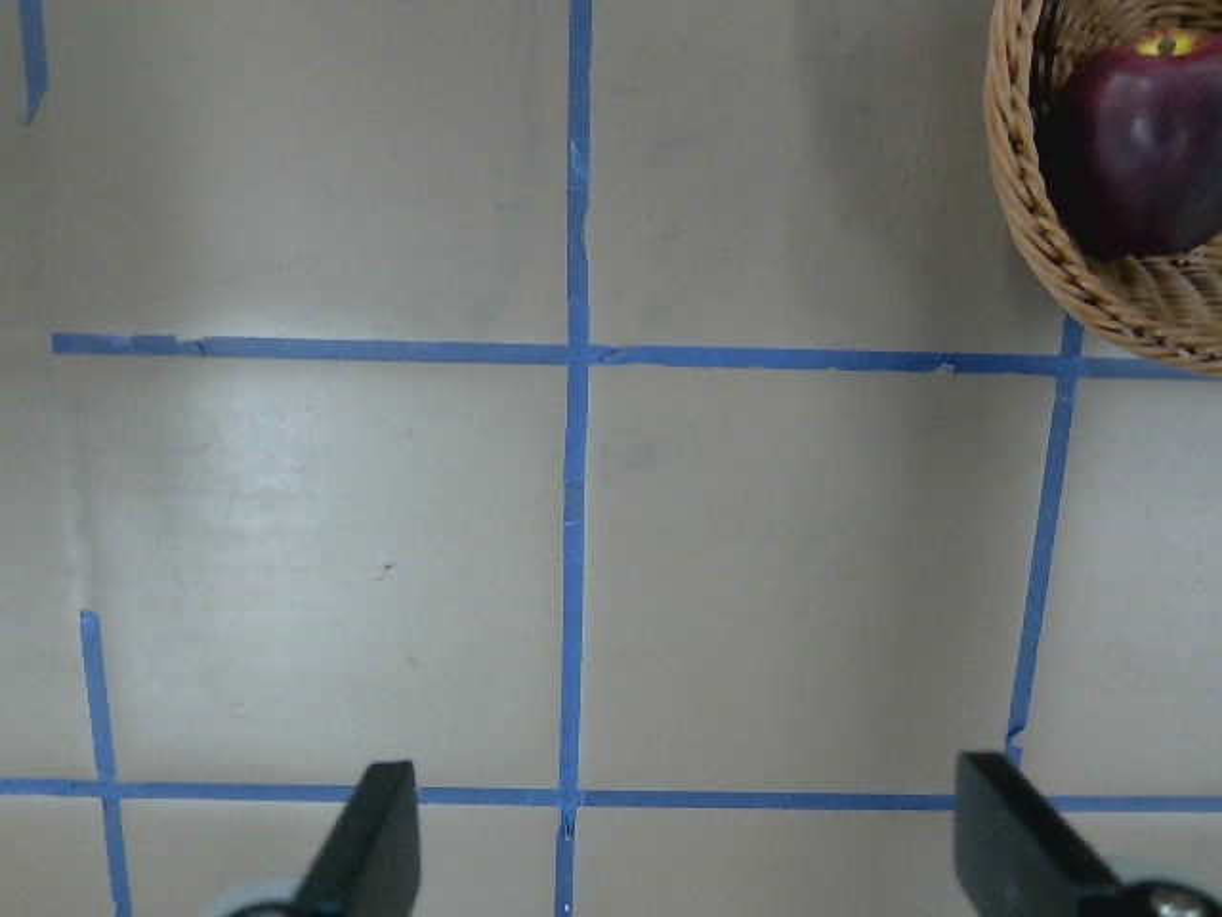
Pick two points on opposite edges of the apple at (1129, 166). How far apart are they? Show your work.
Real size ≈ 7.8 cm
Edge pixels: (1129, 46), (1129, 253)
Size in pixels = 253 - 46 = 207 px
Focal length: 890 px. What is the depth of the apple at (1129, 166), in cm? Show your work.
Depth = focal length * real size / size in pixels = 890 * 7.8 / 207 = 33.5 cm
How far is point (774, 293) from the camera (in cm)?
41.4
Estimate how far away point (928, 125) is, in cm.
39.8
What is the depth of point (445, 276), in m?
0.410
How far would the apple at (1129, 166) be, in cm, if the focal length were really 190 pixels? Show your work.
Depth = focal length * real size / size in pixels = 190 * 7.8 / 207 = 7.2 cm
